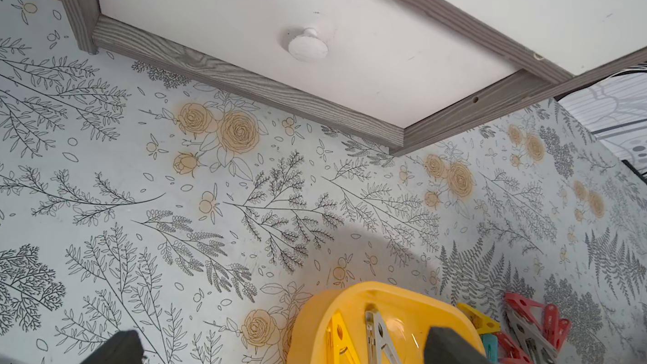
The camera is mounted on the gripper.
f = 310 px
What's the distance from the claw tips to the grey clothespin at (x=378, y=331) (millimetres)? Around 226 mm to the grey clothespin at (x=378, y=331).
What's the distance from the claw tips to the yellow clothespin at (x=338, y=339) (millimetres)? Around 198 mm to the yellow clothespin at (x=338, y=339).
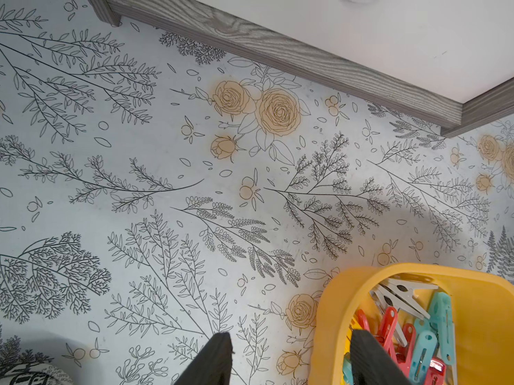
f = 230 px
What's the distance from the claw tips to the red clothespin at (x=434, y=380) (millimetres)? Around 183 mm to the red clothespin at (x=434, y=380).
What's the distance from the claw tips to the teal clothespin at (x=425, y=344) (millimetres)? Around 168 mm to the teal clothespin at (x=425, y=344).
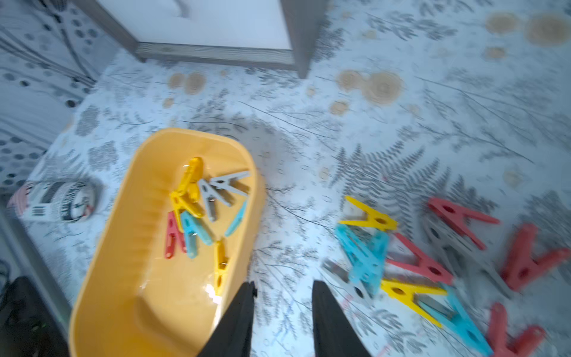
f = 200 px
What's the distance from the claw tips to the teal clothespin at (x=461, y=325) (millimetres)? Around 181 mm to the teal clothespin at (x=461, y=325).
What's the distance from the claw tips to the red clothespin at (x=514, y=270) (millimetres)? Around 210 mm to the red clothespin at (x=514, y=270).
